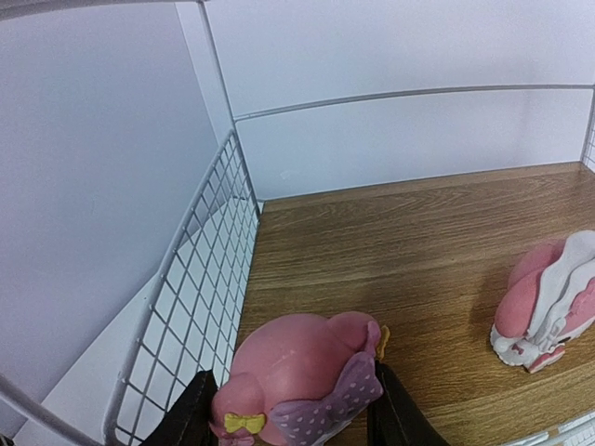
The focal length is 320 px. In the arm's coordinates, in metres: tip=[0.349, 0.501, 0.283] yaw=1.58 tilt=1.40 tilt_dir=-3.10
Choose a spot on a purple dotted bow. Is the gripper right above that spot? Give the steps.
Purple dotted bow: at (327, 407)
Going straight down, the gripper lands at: (288, 386)
Gap right in the image ~ 0.013 m
Gap up in the image ~ -0.015 m
Image right, in the arm's axes = (cos(yaw), sin(yaw)) = (cos(1.58), sin(1.58)) = (-0.009, 1.000)
Image up, in the arm's axes = (-sin(yaw), cos(yaw)) = (-1.000, -0.009)
Move = gap right * image right + gap up * image up = 0.013 * (-0.009, 1.000) + (-0.015) * (-1.000, -0.009) = (0.015, 0.013) m
Goal = tip + move = (0.349, 0.501) + (0.015, 0.013) = (0.364, 0.514) m
Distance to move = sqrt(0.015**2 + 0.013**2) = 0.01985 m
Lined up (within 0.02 m)? 0.01985 < 0.02, so yes
